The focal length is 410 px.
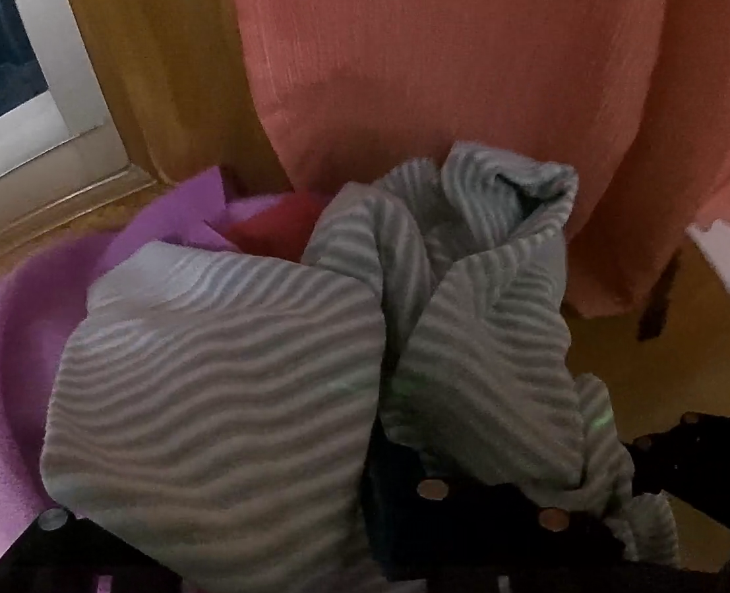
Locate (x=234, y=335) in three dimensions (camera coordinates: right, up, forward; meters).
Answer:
(-0.032, -0.010, 0.096)

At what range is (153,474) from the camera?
0.240 feet

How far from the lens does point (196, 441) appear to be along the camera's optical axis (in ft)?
0.27

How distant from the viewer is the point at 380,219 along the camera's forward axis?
11.7 centimetres

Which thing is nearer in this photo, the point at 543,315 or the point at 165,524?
the point at 165,524

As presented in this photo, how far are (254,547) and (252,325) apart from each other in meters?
0.05

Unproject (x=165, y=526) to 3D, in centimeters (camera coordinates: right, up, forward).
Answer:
(-4.0, -4.8, 6.6)

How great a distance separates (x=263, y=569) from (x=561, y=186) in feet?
0.46

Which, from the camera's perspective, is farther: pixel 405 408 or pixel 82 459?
pixel 405 408

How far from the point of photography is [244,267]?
0.354 feet

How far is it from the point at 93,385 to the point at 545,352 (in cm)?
12.1

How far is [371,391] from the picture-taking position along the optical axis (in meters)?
0.10

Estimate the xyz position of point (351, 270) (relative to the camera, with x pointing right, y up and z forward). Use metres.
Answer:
(-0.004, 0.007, 0.112)

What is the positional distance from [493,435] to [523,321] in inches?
1.32

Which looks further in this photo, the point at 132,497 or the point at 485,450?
the point at 485,450

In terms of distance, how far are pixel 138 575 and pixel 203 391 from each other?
0.150 ft

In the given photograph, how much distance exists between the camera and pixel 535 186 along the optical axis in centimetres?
12.3

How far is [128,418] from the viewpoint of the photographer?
8.0 centimetres

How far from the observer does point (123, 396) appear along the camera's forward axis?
0.273 ft

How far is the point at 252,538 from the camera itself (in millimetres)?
74

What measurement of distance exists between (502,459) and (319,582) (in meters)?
0.05
